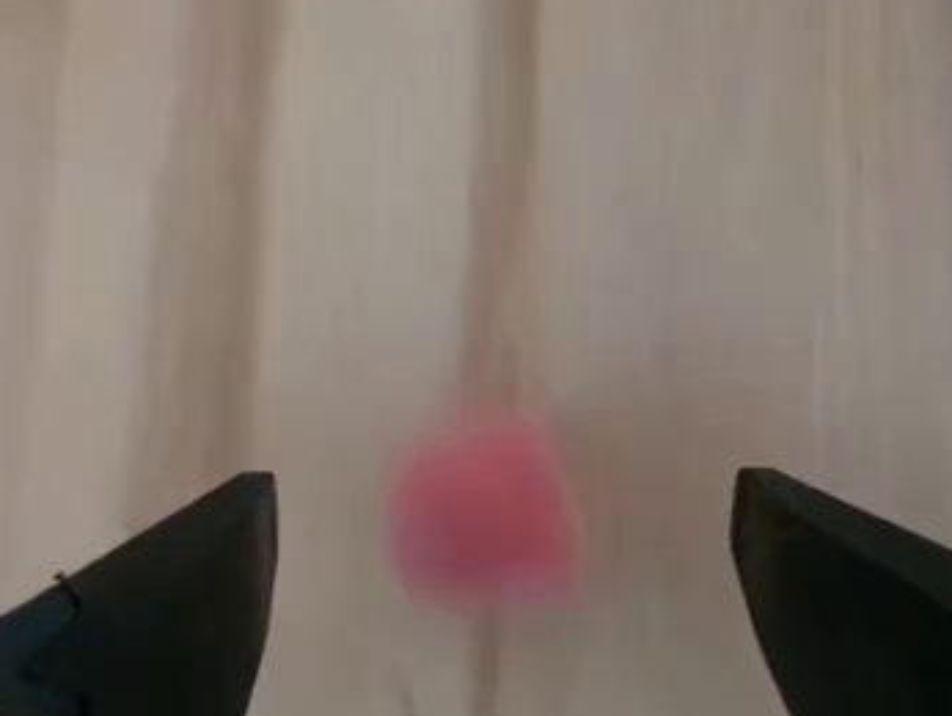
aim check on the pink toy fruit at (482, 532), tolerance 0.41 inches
No.
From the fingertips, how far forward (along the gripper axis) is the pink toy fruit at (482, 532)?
1.4 inches.
